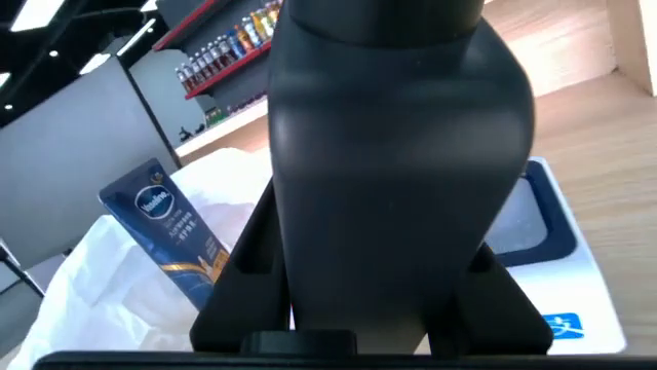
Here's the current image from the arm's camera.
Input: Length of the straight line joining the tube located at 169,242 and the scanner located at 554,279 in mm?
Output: 279 millimetres
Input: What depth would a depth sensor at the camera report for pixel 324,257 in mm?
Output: 62 millimetres
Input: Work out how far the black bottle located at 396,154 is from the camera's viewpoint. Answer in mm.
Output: 46 millimetres
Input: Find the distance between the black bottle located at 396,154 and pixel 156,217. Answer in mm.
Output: 296 millimetres
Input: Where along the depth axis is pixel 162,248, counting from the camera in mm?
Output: 279 millimetres
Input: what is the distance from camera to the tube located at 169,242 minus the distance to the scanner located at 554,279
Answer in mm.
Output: 127 millimetres
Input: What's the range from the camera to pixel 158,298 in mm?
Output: 364 millimetres
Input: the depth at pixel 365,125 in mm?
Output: 45 millimetres
